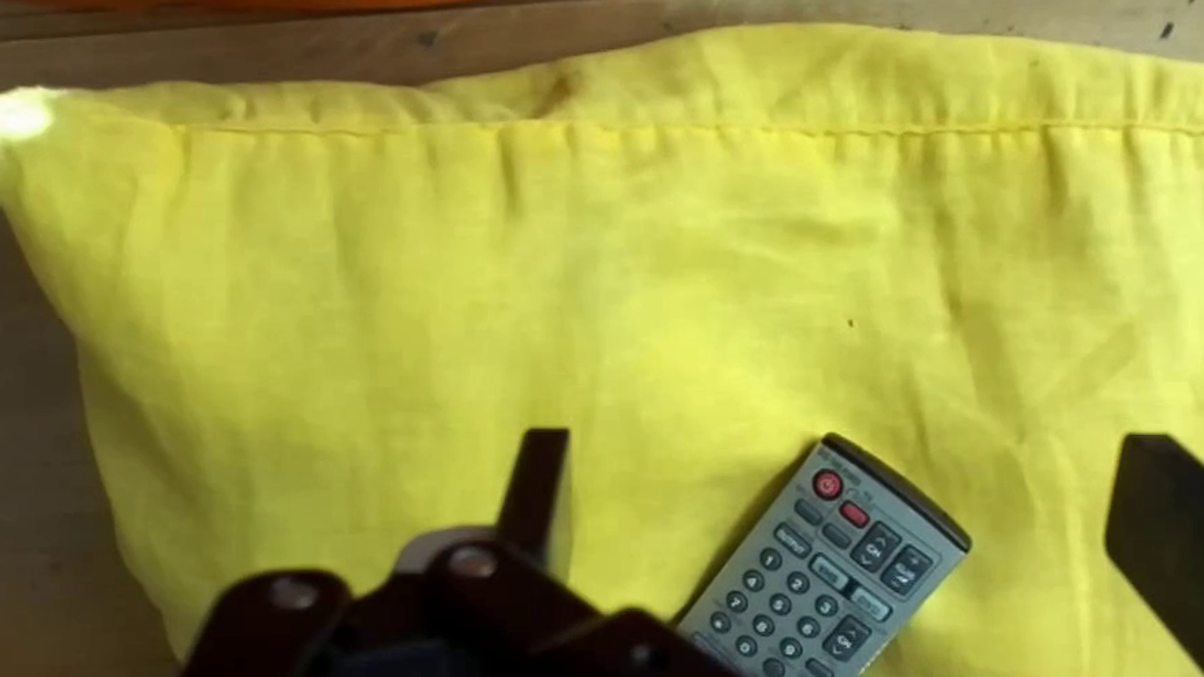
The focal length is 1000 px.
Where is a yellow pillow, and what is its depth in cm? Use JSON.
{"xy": [977, 249], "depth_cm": 31.5}
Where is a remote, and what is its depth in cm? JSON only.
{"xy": [850, 550], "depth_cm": 28.6}
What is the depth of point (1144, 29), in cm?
31.9
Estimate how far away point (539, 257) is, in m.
0.261
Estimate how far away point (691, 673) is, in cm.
9.0
